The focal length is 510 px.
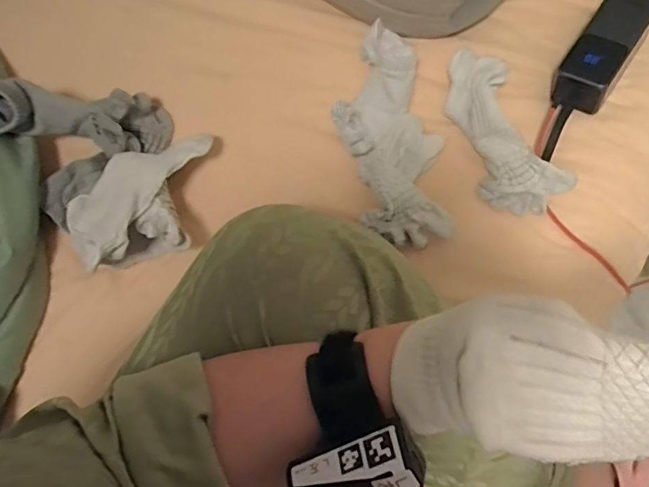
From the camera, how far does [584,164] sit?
1.741 ft

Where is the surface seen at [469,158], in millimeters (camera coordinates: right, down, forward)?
(155, -91, 537)

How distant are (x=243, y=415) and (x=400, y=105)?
0.361 m

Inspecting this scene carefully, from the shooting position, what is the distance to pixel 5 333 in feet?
1.662

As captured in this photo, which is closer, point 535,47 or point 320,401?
point 320,401

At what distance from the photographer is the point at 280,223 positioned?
38.1cm

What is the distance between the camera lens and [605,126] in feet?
1.778

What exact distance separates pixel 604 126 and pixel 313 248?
0.381m

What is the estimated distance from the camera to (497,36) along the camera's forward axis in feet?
1.869

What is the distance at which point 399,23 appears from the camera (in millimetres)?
551

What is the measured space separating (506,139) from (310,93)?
0.220 meters

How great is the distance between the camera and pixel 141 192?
1.630ft

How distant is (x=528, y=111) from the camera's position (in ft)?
1.815

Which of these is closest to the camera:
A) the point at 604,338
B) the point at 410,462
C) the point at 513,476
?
the point at 604,338

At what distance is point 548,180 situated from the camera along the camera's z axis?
20.09 inches

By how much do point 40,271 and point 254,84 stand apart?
0.957 ft

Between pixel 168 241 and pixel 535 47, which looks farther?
pixel 535 47

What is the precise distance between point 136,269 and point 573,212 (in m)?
0.469

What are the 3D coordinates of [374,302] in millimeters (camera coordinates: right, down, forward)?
(37, 43, 370)

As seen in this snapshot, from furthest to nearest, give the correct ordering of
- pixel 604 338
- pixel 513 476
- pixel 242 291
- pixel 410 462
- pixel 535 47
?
pixel 535 47 > pixel 513 476 > pixel 242 291 > pixel 410 462 > pixel 604 338

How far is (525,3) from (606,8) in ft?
0.283

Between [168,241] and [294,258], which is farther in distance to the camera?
[168,241]

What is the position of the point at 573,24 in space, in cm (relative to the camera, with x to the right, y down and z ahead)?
(28.8, -25.3, 57.8)
